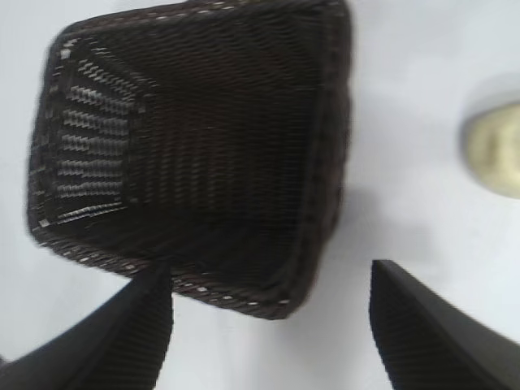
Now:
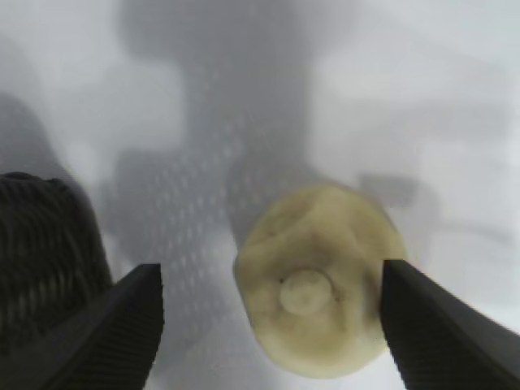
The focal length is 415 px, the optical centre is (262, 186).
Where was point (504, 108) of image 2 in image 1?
out of view
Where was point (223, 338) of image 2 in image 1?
[420, 194]
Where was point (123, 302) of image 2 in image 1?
on the gripper
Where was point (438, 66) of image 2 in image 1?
out of view
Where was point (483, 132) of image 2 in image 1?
out of view
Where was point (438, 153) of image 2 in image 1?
out of view
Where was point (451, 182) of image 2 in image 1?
out of view
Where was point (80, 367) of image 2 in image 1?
on the gripper
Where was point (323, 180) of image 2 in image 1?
out of view
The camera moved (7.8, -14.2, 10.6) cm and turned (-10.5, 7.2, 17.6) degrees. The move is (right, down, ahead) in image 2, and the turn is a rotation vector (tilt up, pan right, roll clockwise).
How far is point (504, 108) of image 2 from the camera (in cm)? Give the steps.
Same point in image 1: out of view, so can't triangulate
Depth ≈ 13.2 cm
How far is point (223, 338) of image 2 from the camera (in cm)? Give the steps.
Same point in image 1: (420, 194)
Lens distortion: small
Without the rotation = (420, 194) rotated by (10.5, -7.2, -17.6) degrees = (350, 80)
Shift in y = 80 - 338 = -258 px
Pixels from centre = 80 - 186 = -106 px
Depth = (focal length · move down - pixels from centre · move ahead) / shift = (415 · (-14.2) - (-106) · 10.6) / (-258) = (-5893 - (-1123.6)) / (-258) = -4769.4 / (-258) = 18.5 cm
